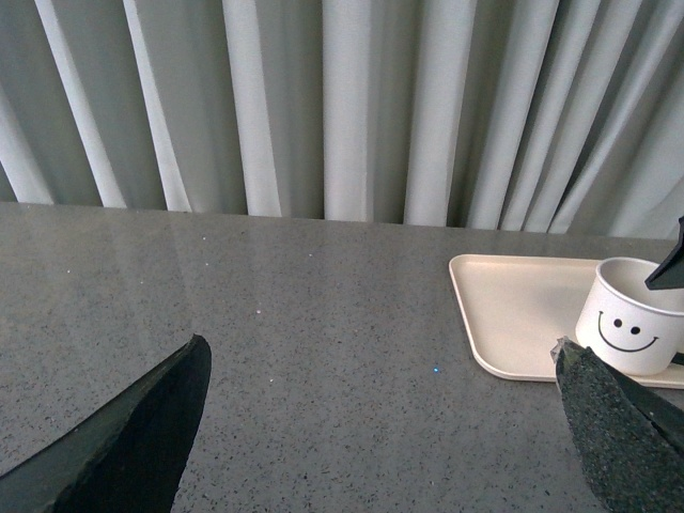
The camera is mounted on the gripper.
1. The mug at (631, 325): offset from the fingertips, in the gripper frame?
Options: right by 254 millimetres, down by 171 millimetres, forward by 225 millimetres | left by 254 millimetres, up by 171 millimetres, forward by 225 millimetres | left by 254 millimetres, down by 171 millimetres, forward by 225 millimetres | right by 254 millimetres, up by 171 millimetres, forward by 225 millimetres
right by 254 millimetres, down by 171 millimetres, forward by 225 millimetres
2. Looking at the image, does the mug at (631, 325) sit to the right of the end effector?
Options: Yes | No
Yes
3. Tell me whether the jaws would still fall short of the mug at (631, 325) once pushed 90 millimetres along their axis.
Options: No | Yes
Yes
